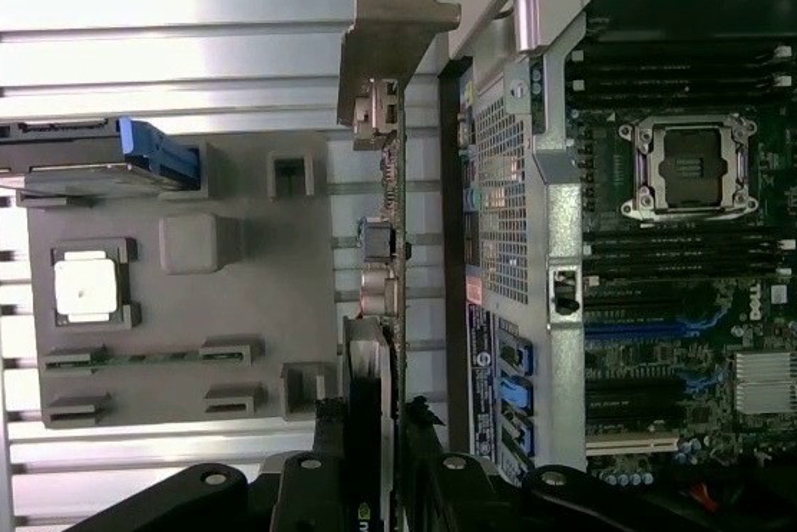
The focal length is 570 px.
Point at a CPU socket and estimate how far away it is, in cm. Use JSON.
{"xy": [690, 158], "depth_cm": 40.4}
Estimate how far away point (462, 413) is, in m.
0.411
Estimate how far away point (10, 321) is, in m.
0.418
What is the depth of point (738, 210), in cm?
40.6
